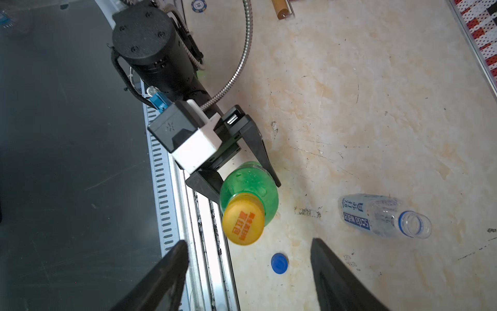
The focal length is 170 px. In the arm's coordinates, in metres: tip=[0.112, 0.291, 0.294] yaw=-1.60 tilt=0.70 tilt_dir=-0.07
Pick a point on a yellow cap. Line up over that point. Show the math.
Yellow cap: at (243, 222)
Spot straight below the gripper: (249, 235)
Offset right in the picture ≈ -0.004 m
Offset up in the picture ≈ 0.010 m
Picture right, in the arm's axes = (cos(yaw), sin(yaw)) = (cos(-1.60), sin(-1.60)) = (-0.029, -1.000)
Picture up, in the arm's axes = (-sin(yaw), cos(yaw)) = (1.000, -0.029)
Move = offset right × picture right + offset up × picture up = -0.004 × (-0.029, -1.000) + 0.010 × (1.000, -0.029) = (0.010, 0.004) m
Target = tip + move = (0.112, 0.291) + (0.010, 0.004) = (0.122, 0.295) m
Distance to move = √(0.010² + 0.004²) = 0.011 m
Already lined up (within 0.02 m)? 0.011 < 0.02, so yes
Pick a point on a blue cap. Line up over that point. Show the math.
Blue cap: at (278, 263)
Spot straight below the gripper: (249, 235)
Offset right in the picture ≈ 0.067 m
Offset up in the picture ≈ -0.089 m
Picture right, in the arm's axes = (cos(yaw), sin(yaw)) = (cos(-1.60), sin(-1.60)) = (-0.029, -1.000)
Picture up, in the arm's axes = (-sin(yaw), cos(yaw)) = (1.000, -0.029)
Move = offset right × picture right + offset up × picture up = 0.067 × (-0.029, -1.000) + (-0.089) × (1.000, -0.029) = (-0.091, -0.064) m
Target = tip + move = (0.112, 0.291) + (-0.091, -0.064) = (0.021, 0.227) m
Distance to move = √((-0.091)² + (-0.064)²) = 0.111 m
Already lined up (within 0.02 m)? 0.111 ≥ 0.02, so no
